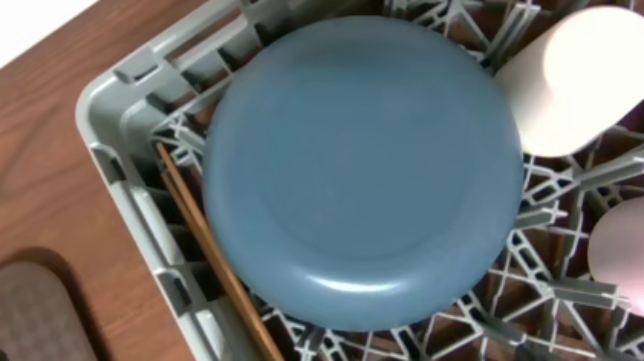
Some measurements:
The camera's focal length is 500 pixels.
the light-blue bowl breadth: 17.8 cm
